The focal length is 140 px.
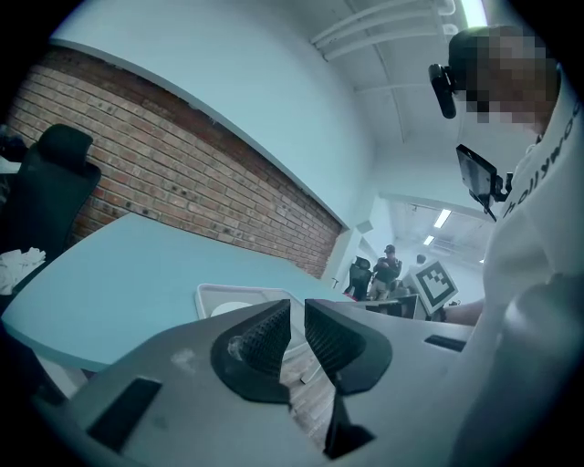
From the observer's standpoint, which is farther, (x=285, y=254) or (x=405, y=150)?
(x=405, y=150)

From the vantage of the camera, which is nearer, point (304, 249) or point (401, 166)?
point (304, 249)

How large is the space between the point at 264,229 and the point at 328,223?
0.949 meters

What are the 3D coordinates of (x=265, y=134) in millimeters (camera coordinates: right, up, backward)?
(-192, 647, -782)

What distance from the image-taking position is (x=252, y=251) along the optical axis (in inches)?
41.27

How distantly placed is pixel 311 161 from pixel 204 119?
2.839 ft

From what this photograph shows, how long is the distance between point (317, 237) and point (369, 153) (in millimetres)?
1662

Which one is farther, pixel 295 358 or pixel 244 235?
pixel 244 235

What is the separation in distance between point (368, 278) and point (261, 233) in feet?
6.234

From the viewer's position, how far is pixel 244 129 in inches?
26.86

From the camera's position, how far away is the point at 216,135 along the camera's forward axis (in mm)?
688

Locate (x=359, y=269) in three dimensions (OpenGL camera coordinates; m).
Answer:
(1.098, -0.616, -2.139)

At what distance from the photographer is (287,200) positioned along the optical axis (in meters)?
1.210

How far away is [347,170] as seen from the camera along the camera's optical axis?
153.7 cm

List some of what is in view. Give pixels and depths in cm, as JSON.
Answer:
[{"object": "brick wall", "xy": [183, 174], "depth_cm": 63.4}]

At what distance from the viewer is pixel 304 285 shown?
737mm

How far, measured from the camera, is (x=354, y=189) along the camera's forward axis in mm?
1761

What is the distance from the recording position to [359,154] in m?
1.694
